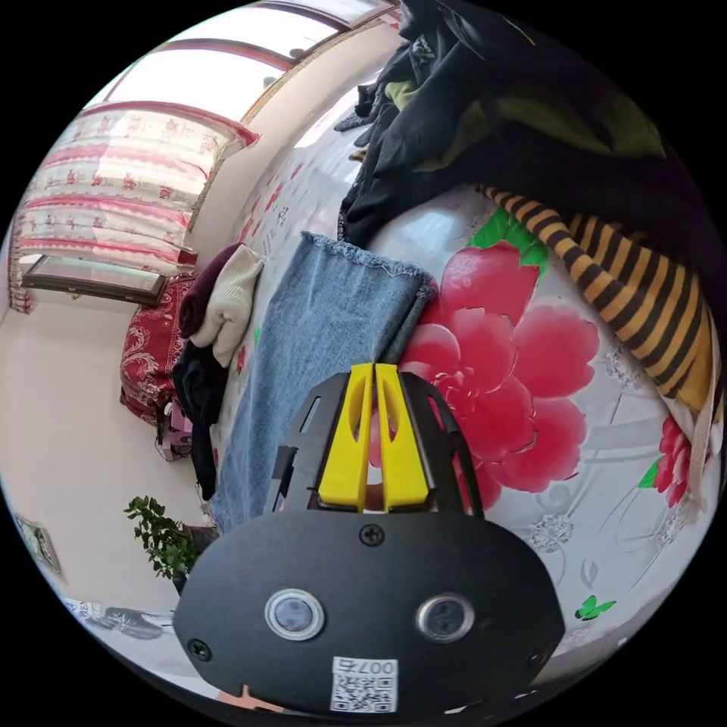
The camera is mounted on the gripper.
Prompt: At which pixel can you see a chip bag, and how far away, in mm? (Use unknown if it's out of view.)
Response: unknown

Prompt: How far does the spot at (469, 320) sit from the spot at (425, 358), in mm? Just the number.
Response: 47

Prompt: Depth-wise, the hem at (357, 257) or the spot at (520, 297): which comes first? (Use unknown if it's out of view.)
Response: spot at (520, 297)

